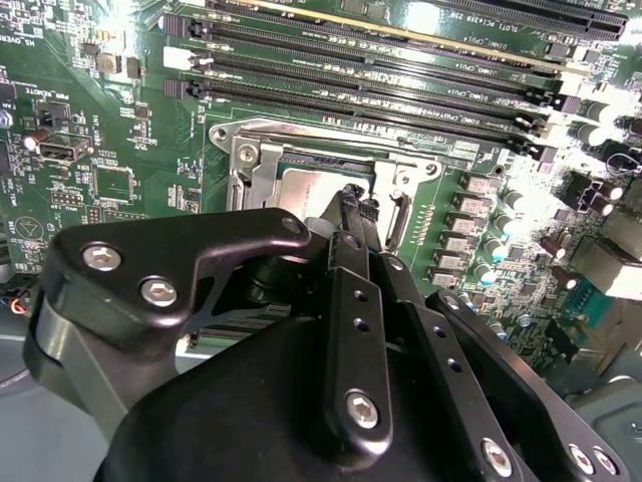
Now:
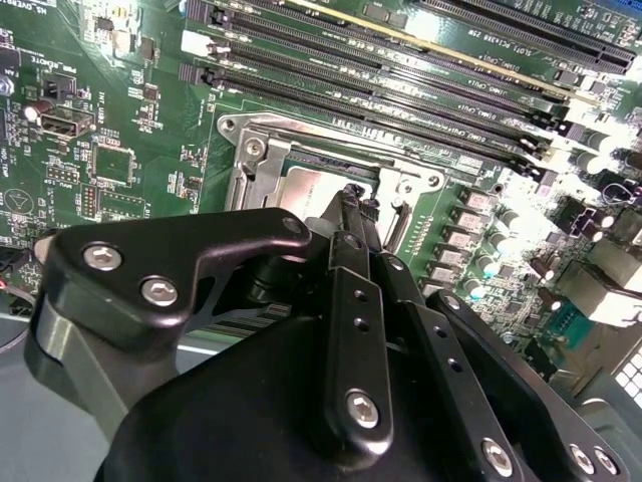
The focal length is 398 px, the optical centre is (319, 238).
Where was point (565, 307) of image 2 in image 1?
[582, 285]
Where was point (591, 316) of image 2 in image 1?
[608, 292]
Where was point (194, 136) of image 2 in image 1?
[188, 148]
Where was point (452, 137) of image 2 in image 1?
[445, 123]
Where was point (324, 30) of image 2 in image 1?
[303, 30]
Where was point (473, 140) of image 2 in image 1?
[467, 123]
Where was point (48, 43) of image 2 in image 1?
[40, 74]
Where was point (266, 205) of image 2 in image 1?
[265, 208]
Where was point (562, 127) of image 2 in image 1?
[557, 101]
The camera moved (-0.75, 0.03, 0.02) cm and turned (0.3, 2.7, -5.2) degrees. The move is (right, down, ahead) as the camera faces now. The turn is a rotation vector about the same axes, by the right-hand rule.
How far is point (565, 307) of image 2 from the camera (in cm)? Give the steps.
Same point in image 1: (582, 285)
Lens distortion: small
With the camera's turn undone = (582, 285) rotated by (-0.3, -2.7, 5.2) degrees = (551, 308)
Disparity in x = 551 - 565 = -14 px
Pixels from centre = 551 - 319 = 232 px
Depth = (focal length * move right - pixels from centre * move ahead) / disparity = (398 * (-0.75) - 232 * 0.02) / (-14) = (-298.5 - 4.64) / (-14) = -303.14 / (-14) = 21.7 cm
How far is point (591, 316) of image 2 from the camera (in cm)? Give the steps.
Same point in image 1: (608, 292)
Lens distortion: small
With the camera's turn undone = (608, 292) rotated by (-0.3, -2.7, 5.2) degrees = (575, 317)
Disparity in x = 575 - 591 = -16 px
Pixels from centre = 575 - 319 = 256 px
Depth = (focal length * move right - pixels from centre * move ahead) / disparity = (398 * (-0.75) - 256 * 0.02) / (-16) = (-298.5 - 5.12) / (-16) = -303.62 / (-16) = 19.0 cm
